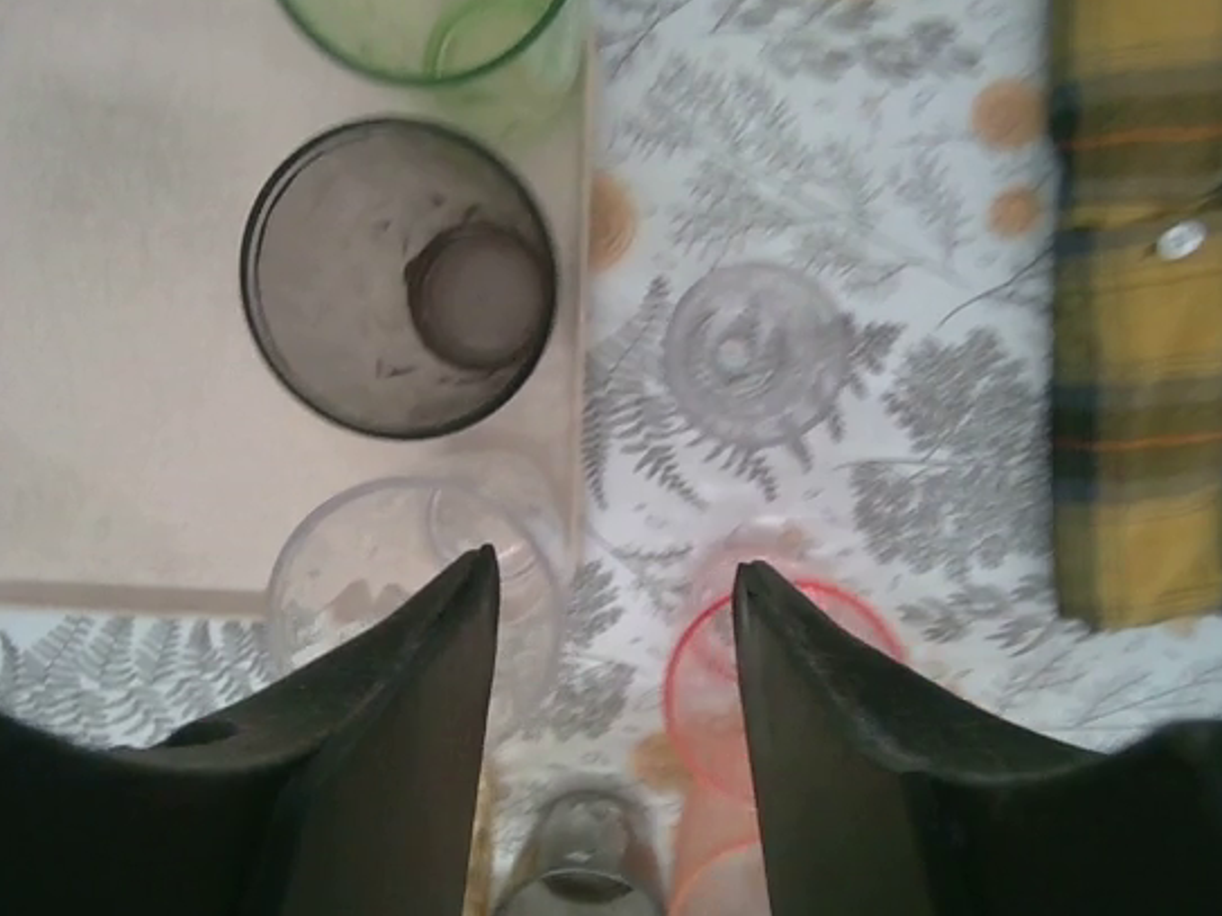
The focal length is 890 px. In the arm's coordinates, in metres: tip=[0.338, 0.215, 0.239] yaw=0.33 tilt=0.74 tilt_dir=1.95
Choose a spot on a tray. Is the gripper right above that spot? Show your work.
Tray: at (109, 95)
Spot straight below the gripper: (643, 438)
Error right in the picture: about -0.219 m
Error up in the picture: about 0.138 m
Picture right, in the arm's axes = (cos(yaw), sin(yaw)) = (cos(0.33), sin(0.33)) = (0.946, 0.324)
Picture up, in the arm's axes = (-sin(yaw), cos(yaw)) = (-0.324, 0.946)
Move = error right * picture right + error up * picture up = -0.219 * (0.946, 0.324) + 0.138 * (-0.324, 0.946) = (-0.252, 0.060) m
New position = tip + move = (0.338, 0.215) + (-0.252, 0.060) = (0.086, 0.275) m
Distance to move = sqrt((-0.252)^2 + 0.060^2) = 0.259 m
Lined up (within 0.02 m)? 0.259 >= 0.02, so no
